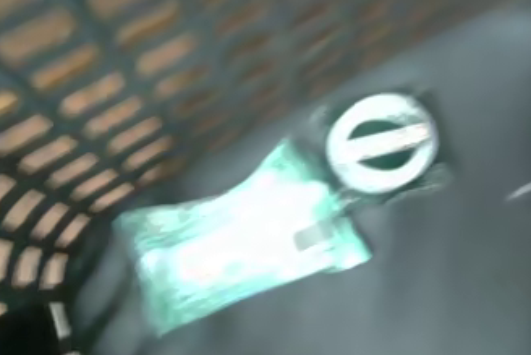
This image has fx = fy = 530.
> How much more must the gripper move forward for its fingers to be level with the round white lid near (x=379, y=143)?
About 0.206 m.
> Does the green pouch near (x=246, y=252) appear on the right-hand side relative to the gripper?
No.
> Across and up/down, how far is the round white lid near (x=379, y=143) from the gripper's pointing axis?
0.042 m right and 0.061 m down.
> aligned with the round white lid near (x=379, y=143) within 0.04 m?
No.
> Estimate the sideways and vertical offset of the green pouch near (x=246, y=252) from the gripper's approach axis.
0.033 m left and 0.107 m down.
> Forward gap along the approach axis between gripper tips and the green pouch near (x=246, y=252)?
About 0.163 m.
